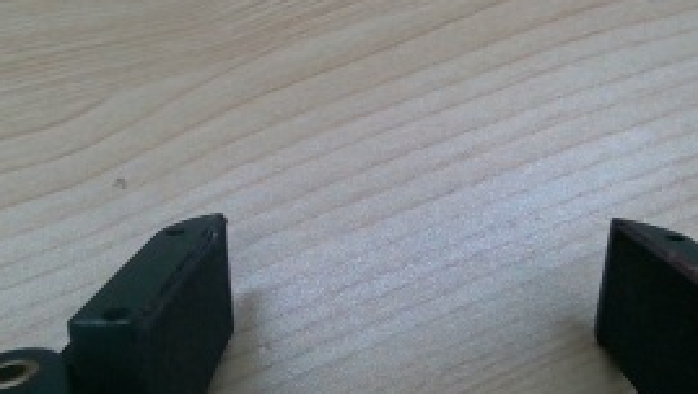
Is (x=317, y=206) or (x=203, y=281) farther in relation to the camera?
(x=317, y=206)

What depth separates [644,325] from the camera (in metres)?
0.080

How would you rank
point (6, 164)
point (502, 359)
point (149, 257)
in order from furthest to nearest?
1. point (6, 164)
2. point (502, 359)
3. point (149, 257)

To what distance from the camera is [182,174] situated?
4.95 inches

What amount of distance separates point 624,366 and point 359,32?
10.0 centimetres

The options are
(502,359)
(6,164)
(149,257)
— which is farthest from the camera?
(6,164)

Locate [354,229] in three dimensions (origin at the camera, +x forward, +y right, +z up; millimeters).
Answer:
(118, 1, -7)

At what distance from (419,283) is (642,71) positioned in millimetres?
81

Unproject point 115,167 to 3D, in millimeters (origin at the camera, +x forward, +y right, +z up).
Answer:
(127, -52, 7)

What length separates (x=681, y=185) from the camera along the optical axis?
0.122 m

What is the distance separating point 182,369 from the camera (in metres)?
0.072

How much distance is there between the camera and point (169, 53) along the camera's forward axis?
0.476 feet

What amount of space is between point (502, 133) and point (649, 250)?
5.6cm

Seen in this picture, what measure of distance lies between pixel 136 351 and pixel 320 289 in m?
0.053

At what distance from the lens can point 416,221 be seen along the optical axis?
0.118m

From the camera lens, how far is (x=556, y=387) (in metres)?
0.100

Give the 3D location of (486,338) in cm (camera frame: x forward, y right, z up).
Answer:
(10.5, 2.6, -2.7)

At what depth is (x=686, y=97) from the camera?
135mm

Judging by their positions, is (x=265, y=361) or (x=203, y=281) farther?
(x=265, y=361)

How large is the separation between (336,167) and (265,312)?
36 millimetres

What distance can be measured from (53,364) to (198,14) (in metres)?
0.113

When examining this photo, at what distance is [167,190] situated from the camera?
12.4cm
